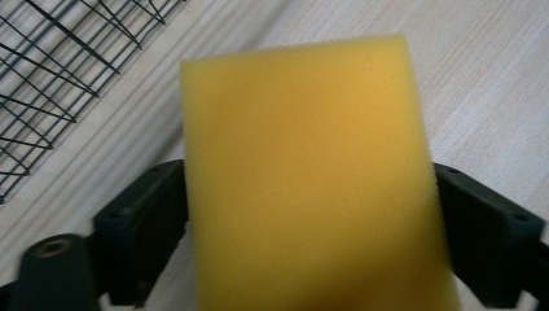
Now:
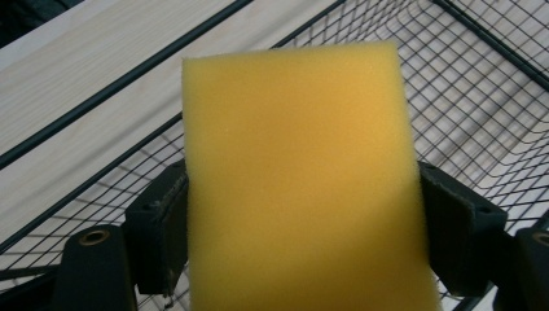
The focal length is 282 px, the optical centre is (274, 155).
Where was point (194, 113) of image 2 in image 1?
moved
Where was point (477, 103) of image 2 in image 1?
out of view
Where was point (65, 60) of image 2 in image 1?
out of view
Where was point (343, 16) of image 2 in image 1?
out of view
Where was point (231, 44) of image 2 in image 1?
out of view
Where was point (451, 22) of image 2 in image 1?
out of view
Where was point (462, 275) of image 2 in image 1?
on the gripper
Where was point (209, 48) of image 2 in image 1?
out of view
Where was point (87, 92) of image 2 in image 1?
out of view
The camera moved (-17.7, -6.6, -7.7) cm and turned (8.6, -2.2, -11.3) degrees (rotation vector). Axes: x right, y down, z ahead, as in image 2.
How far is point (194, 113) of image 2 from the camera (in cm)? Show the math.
In image 1: it moved, so can't triangulate
Depth ~ 8.6 cm
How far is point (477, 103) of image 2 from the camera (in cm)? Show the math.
In image 1: out of view, so can't triangulate
Depth ~ 22.1 cm
